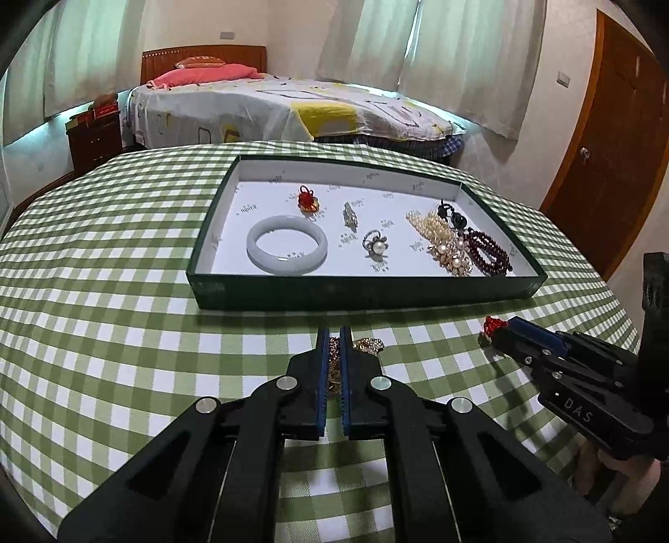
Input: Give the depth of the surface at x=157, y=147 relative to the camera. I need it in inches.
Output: Estimated at 40.4 in.
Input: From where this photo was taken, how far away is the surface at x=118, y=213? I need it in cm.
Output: Estimated at 22.1 cm.
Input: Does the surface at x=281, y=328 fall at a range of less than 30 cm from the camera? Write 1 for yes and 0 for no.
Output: 1
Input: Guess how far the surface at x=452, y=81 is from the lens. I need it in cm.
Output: Approximately 120.3 cm.
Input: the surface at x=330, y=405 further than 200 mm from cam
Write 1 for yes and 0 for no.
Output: 0
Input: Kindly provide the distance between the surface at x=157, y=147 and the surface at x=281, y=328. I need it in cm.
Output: I'd say 143.6 cm.
